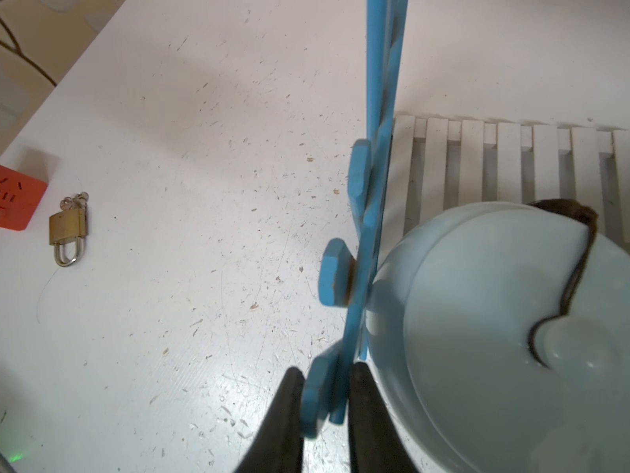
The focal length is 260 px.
**Question:** Is the spot at pixel <414, 262> set back farther from the camera than the spot at pixel <608, 34>? True or false?
**Answer:** false

**Question:** What is the distance between the spot at pixel <527, 130> and the spot at pixel <584, 28>, measured point to point?
**Answer:** 5.5 in

**Question:** Can you tell how far the spot at pixel <182, 241> is from the camera?
**Answer:** 11.0 in

**Question:** Camera distance of the spot at pixel <579, 94>?
**Answer:** 10.0 in

**Question:** The spot at pixel <48, 318> — depth?
**Answer:** 11.2 in

**Question:** How far does the camera sit from the spot at pixel <584, 28>?
**Answer:** 10.6 in

**Question:** camera to the spot at pixel <527, 130> distance pls
**Answer:** 9.8 in

